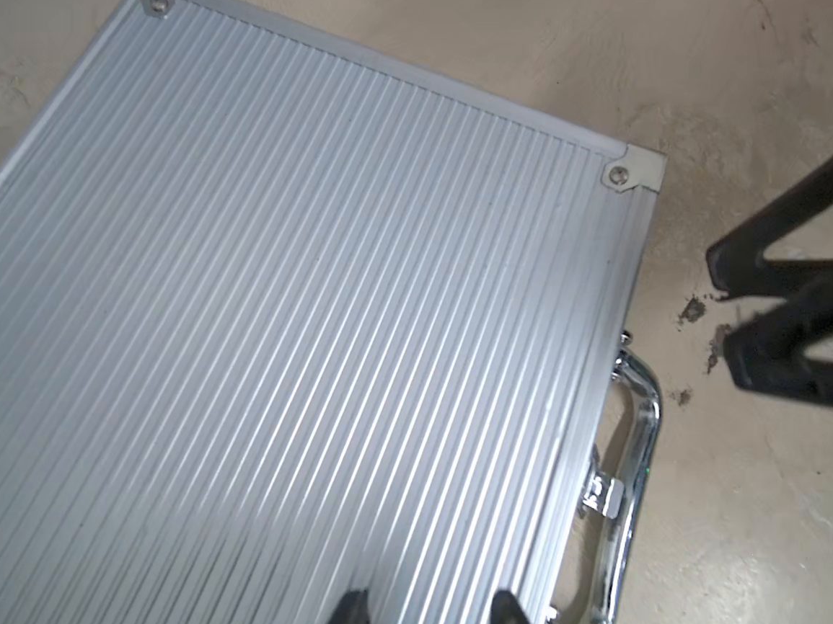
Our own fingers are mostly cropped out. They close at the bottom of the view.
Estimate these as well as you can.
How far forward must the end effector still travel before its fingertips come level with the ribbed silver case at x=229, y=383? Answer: 5.3 cm from the fingertips.
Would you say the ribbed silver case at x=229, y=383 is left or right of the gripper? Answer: That's left.
